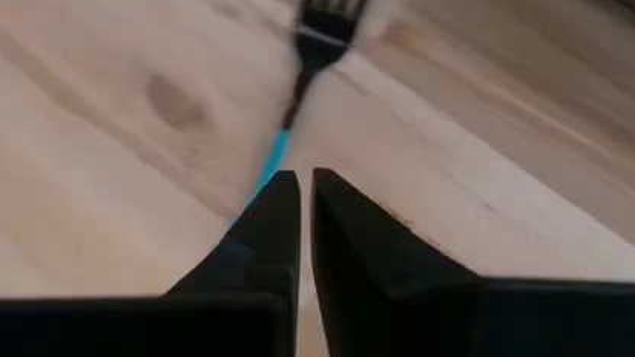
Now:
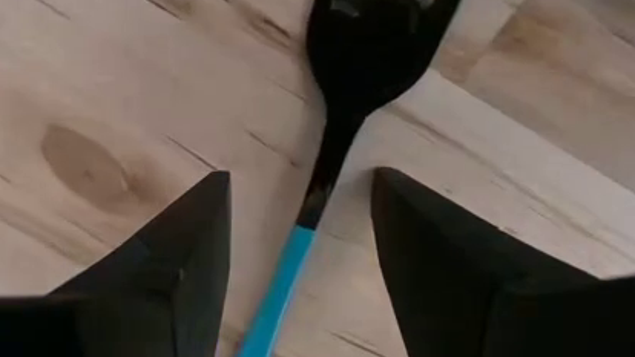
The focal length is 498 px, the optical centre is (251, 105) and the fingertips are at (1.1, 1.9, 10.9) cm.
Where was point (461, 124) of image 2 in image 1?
[368, 80]
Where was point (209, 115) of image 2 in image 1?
[241, 72]
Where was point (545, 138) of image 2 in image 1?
[412, 91]
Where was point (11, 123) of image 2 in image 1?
[130, 72]
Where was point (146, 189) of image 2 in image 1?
[202, 116]
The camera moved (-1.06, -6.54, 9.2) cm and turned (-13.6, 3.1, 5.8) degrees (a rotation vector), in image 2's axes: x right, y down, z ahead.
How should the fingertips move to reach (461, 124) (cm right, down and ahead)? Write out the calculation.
In image 1: (368, 80)
Lens distortion: small
Corrected for the turn = (368, 80) rotated by (13.6, -3.1, -5.8) degrees = (335, -52)
Shift in y = -52 - 124 = -176 px
Pixels from centre = -52 - 105 = -157 px
Depth = (focal length * move down - pixels from centre * move ahead) / shift = (498 * (-6.54) - (-157) * 9.2) / (-176) = (-3256.92 - (-1444.4)) / (-176) = -1812.52 / (-176) = 10.3 cm
Right of the camera = (x - centre x) * depth / focal length = (461 - 251) * 10.3 / 498 = 4.3 cm
Down from the camera = (y - centre y) * depth / focal length = (124 - 105) * 10.3 / 498 = 0.4 cm
From the fingertips = (right, down, depth) - fingertips = (4.3, 0.4, 10.3) - (1.1, 1.9, 10.9) = (3.2, -1.5, -0.6) cm
Between the fingers? maybe
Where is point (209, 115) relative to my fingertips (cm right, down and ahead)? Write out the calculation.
In image 1: (241, 72)
Lens distortion: small
Corrected for the turn = (241, 72) rotated by (13.6, -3.1, -5.8) degrees = (203, -48)
Shift in y = -48 - 115 = -163 px
Pixels from centre = -48 - 105 = -153 px
Depth = (focal length * move down - pixels from centre * move ahead) / shift = (498 * (-6.54) - (-153) * 9.2) / (-163) = (-3256.92 - (-1407.6)) / (-163) = -1849.32 / (-163) = 11.3 cm
Right of the camera = (x - centre x) * depth / focal length = (209 - 251) * 11.3 / 498 = -1.0 cm
Down from the camera = (y - centre y) * depth / focal length = (115 - 105) * 11.3 / 498 = 0.2 cm
From the fingertips = (right, down, depth) - fingertips = (-1.0, 0.2, 11.3) - (1.1, 1.9, 10.9) = (-2.1, -1.7, 0.4) cm
Between the fingers? maybe
